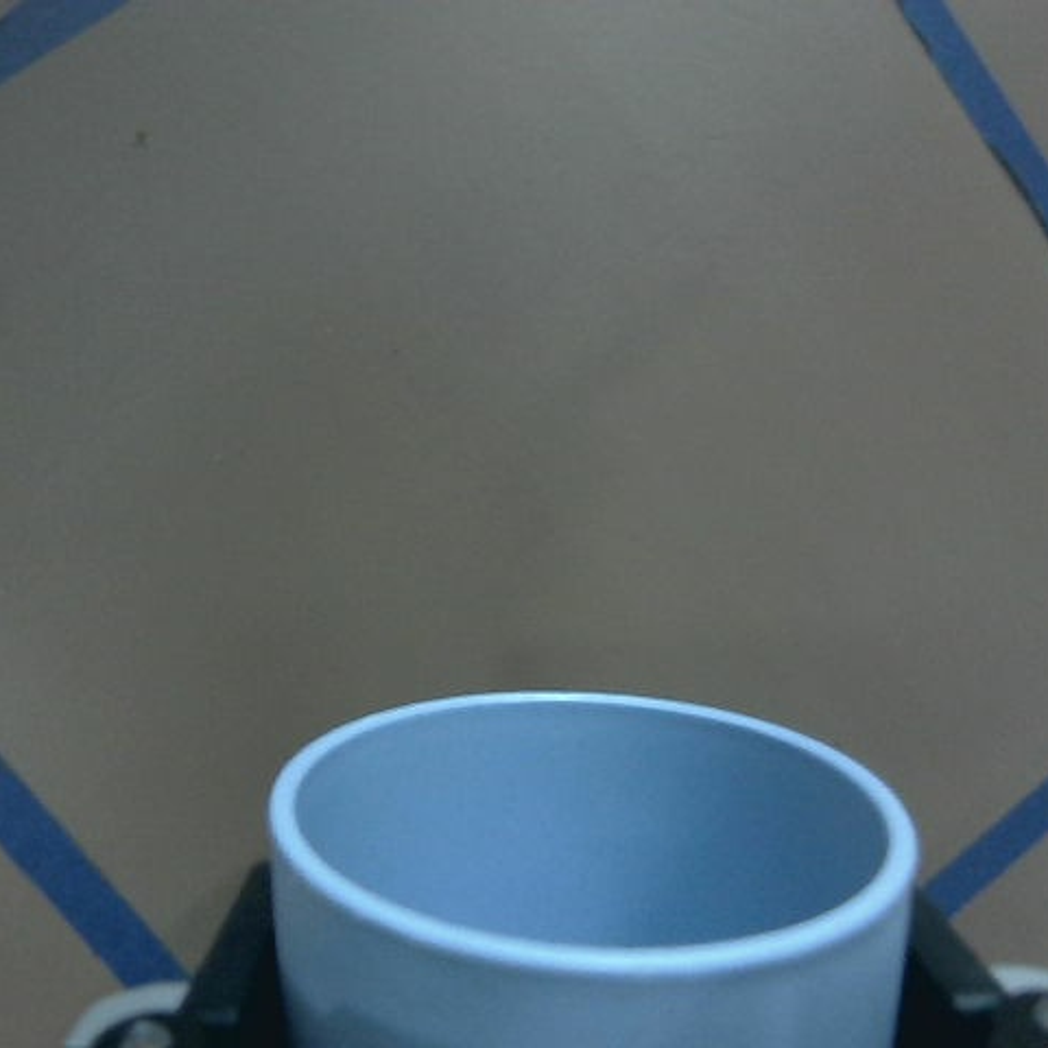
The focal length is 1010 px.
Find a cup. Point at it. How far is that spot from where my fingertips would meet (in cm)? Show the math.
Where the fingertips would meet: at (564, 892), depth ~ 16.0 cm
Cup: at (525, 867), depth ~ 16.2 cm
Ahead = object depth - fingertip depth = 16.2 - 16.0 = 0.2 cm
Right of the fingertips ~ -0.6 cm
Down from the fingertips ~ -0.3 cm
Distance = sqrt(ahead**2 + right**2 + down**2) = sqrt(0.2**2 + (-0.6)**2 + (-0.3)**2) = 0.7 cm
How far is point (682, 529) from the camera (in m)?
0.204
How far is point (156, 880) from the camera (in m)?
0.186
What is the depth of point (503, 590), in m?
0.197
